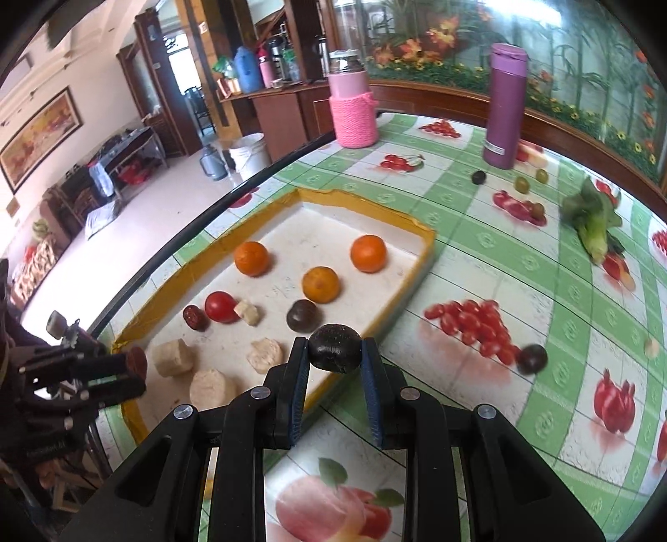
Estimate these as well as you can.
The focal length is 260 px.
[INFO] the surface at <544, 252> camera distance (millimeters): 221
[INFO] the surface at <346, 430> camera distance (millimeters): 159
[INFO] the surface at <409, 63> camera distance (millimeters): 848
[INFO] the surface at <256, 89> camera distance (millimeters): 1298
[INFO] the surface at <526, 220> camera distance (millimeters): 255
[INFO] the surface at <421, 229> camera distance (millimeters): 211
